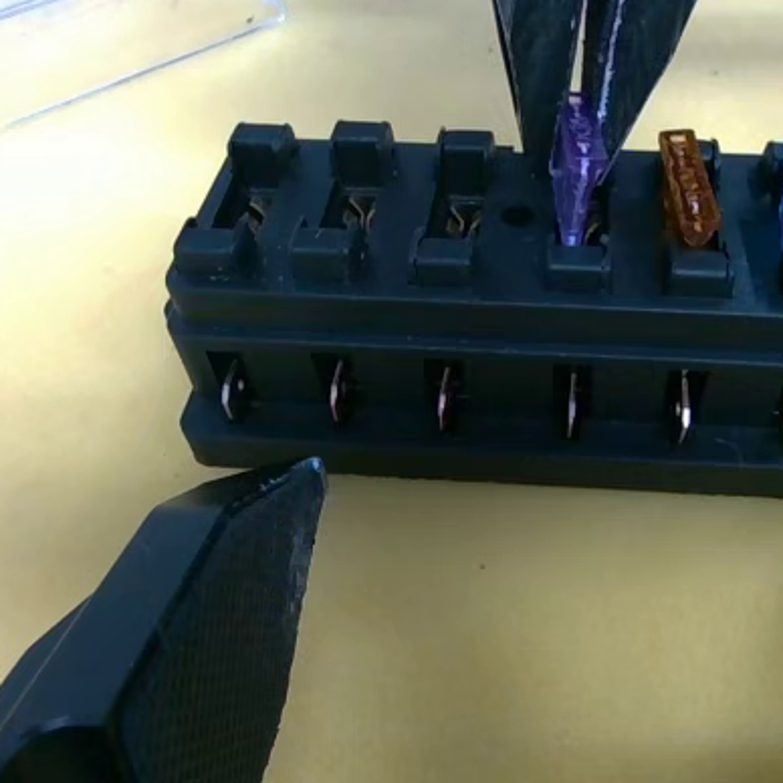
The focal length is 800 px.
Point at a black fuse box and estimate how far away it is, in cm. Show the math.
Position in the image: (521, 346)
Edges: (519, 480), (536, 178)
Size in pixels = sqrt((536 - 519)^2 + (480 - 178)^2) = 302 px
Real size ≈ 4.2 cm
Distance from the camera = focal length * real size / size in pixels = 800 * 4.2 / 302 = 11.1 cm
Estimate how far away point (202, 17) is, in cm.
19.9
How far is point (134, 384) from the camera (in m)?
0.13
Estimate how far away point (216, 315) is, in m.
0.10
